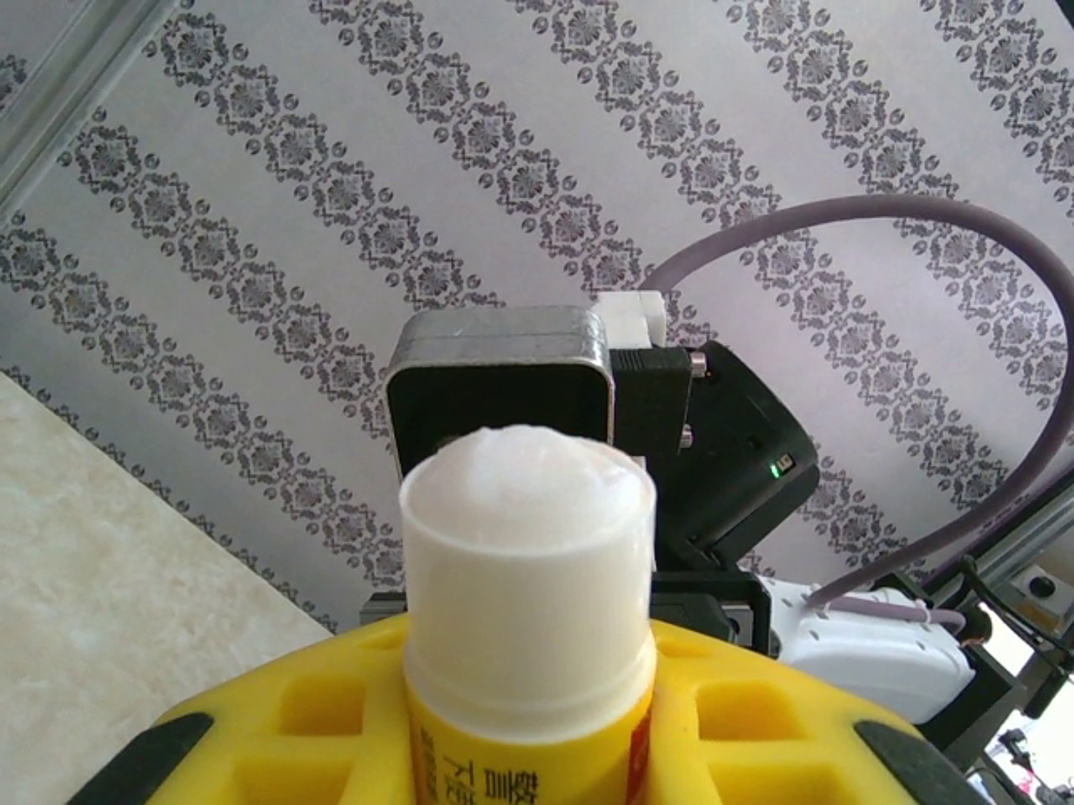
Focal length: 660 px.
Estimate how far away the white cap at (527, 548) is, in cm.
6.1
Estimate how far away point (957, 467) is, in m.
0.742
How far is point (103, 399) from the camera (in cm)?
68.8
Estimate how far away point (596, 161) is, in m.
0.640
